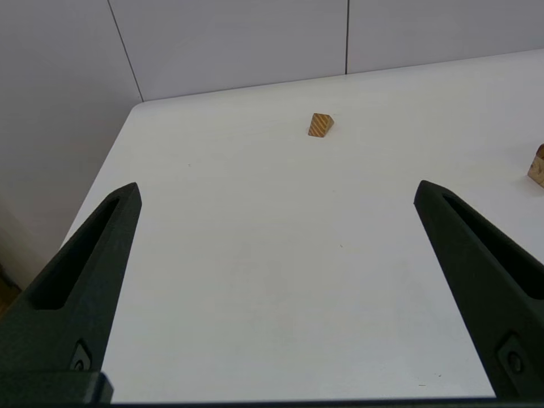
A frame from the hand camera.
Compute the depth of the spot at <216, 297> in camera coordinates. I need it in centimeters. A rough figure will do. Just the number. 35
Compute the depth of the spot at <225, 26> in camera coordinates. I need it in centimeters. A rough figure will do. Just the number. 64
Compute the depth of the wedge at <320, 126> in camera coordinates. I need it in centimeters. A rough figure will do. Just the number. 54
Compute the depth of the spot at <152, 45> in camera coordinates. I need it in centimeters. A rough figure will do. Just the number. 65
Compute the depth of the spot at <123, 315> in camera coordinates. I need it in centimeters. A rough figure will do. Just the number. 34
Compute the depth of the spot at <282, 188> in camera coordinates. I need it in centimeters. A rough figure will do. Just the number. 46
